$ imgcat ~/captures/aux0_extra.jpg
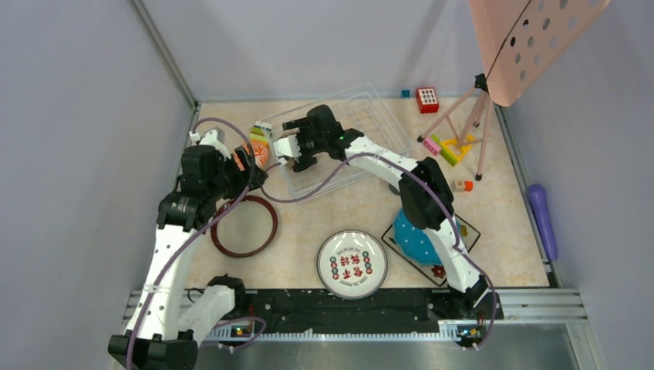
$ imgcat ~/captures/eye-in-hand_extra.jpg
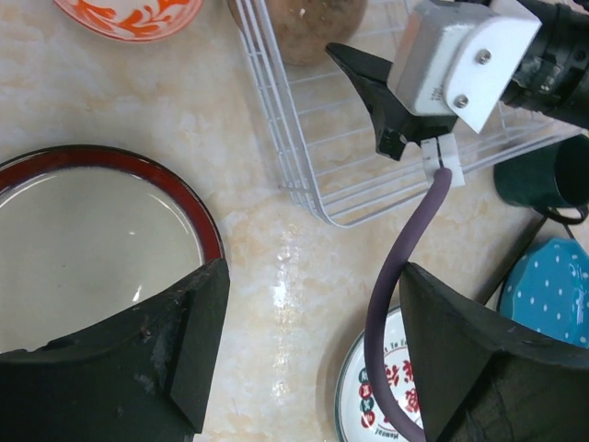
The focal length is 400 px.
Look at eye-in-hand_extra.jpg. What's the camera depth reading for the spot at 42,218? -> Approximately 30.6 cm
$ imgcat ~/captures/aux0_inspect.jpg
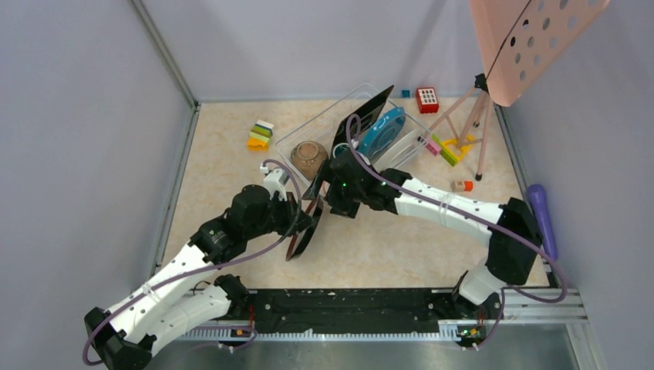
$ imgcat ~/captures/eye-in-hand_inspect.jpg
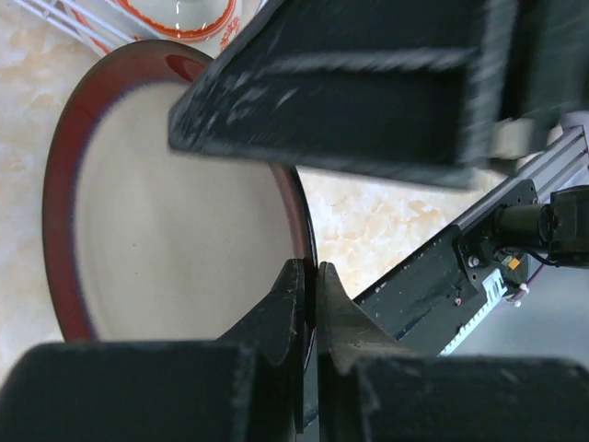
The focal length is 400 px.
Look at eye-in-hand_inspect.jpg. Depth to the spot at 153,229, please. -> Approximately 20.8 cm
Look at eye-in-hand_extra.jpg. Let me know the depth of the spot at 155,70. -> Approximately 34.4 cm
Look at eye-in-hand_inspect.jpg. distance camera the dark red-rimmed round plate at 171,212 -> Approximately 20.3 cm
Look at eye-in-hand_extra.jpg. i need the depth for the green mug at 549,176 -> Approximately 42.9 cm
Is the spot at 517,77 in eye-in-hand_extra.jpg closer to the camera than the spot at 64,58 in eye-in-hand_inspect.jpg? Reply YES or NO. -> YES
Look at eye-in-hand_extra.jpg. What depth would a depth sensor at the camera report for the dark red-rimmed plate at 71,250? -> Approximately 31.5 cm
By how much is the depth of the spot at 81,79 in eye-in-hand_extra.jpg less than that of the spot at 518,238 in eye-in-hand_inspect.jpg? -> 15.5 cm
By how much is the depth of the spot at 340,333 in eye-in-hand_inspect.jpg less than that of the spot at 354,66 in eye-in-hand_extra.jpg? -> 21.2 cm
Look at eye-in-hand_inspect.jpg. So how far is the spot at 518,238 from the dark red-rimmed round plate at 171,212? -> Approximately 43.7 cm
